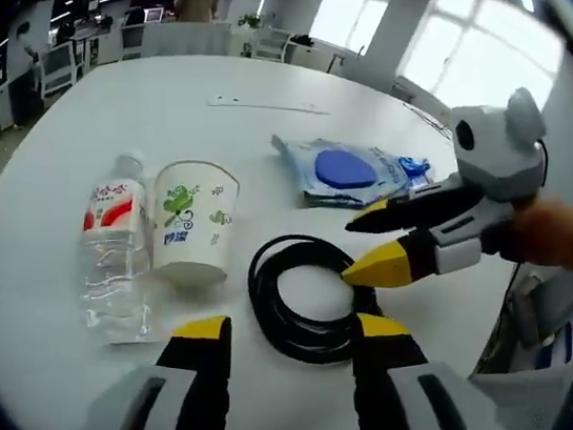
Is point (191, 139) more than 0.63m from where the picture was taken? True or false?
false
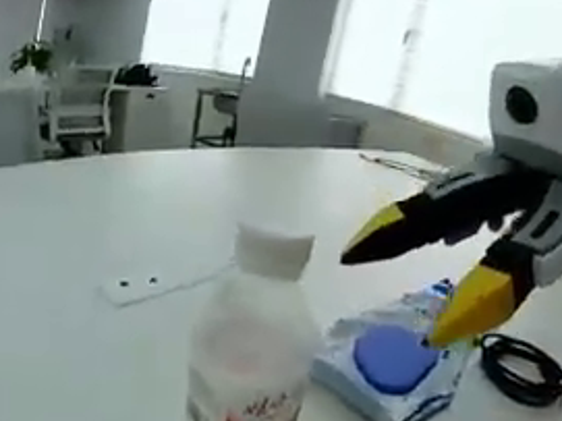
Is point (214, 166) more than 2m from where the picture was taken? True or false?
false
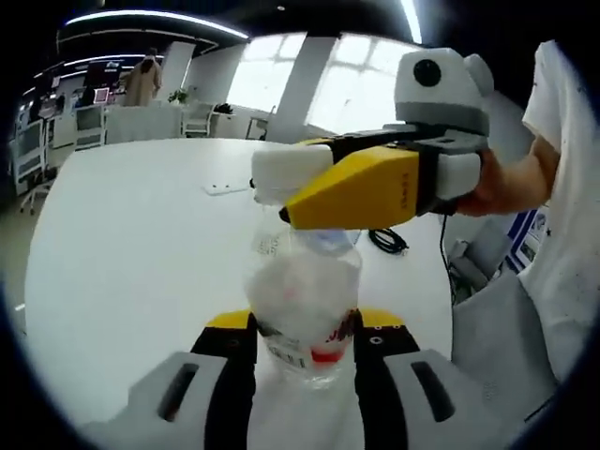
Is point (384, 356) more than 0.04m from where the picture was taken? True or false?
true
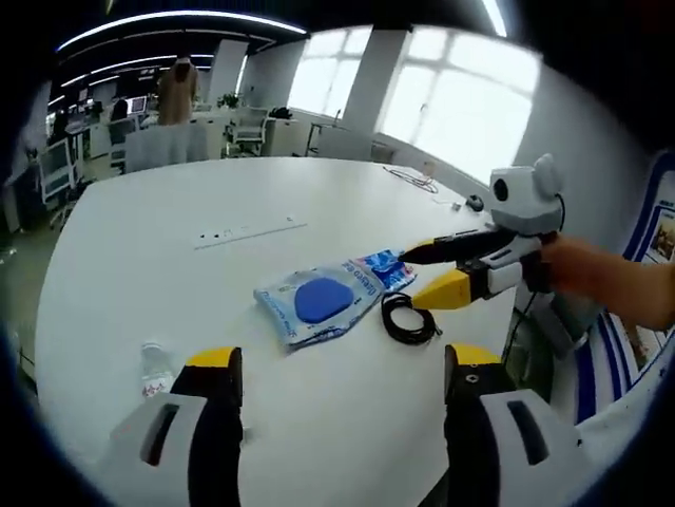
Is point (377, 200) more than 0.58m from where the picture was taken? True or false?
true
